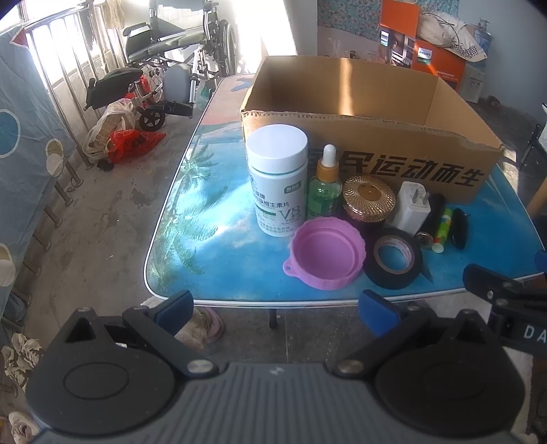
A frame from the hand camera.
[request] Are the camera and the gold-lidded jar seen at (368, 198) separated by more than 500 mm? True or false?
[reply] False.
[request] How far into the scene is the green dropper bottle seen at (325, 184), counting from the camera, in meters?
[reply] 0.240 m or so.
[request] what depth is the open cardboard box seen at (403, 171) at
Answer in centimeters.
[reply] Somewhere near 26.5 cm.
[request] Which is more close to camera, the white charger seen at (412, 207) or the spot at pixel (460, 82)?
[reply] The nearer one is the white charger seen at (412, 207).
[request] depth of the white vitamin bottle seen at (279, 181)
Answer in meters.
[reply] It's 0.212 m away.
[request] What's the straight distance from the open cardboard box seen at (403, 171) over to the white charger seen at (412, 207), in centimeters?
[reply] roughly 5.3 cm
